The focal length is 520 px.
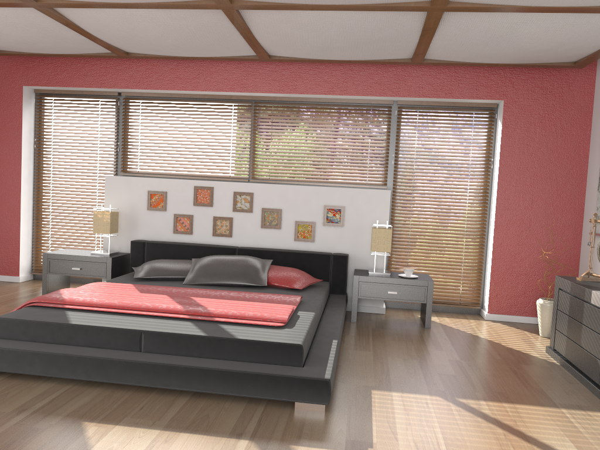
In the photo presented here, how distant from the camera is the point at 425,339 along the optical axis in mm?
4211

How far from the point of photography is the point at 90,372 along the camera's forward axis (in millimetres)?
2823

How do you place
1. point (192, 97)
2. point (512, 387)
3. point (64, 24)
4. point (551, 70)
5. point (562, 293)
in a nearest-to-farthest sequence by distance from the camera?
point (512, 387), point (562, 293), point (64, 24), point (551, 70), point (192, 97)

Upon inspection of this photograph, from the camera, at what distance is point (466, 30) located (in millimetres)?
3726

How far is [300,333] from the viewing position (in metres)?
3.05

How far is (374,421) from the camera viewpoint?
263 cm

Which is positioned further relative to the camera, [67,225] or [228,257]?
[67,225]

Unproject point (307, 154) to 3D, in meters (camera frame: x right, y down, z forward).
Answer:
(0.08, -0.73, 5.40)

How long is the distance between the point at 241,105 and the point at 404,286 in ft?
8.20

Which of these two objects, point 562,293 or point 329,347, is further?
point 562,293

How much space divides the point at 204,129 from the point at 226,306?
2.67 meters

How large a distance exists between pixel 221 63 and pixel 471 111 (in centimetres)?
255

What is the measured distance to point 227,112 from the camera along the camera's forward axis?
542 cm

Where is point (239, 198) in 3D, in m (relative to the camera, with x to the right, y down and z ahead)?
(-0.60, -0.26, 5.17)

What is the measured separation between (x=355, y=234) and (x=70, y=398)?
303 cm

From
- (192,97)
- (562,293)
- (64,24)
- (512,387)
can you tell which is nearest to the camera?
(512,387)

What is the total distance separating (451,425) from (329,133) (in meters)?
3.34

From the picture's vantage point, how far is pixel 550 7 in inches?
127

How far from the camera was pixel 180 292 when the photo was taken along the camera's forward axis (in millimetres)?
3894

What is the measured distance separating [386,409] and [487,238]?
292 cm

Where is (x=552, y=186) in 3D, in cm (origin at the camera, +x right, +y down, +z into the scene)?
(238, -36, 489)

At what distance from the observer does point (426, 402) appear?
2915 mm

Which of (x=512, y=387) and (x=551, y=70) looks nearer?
(x=512, y=387)
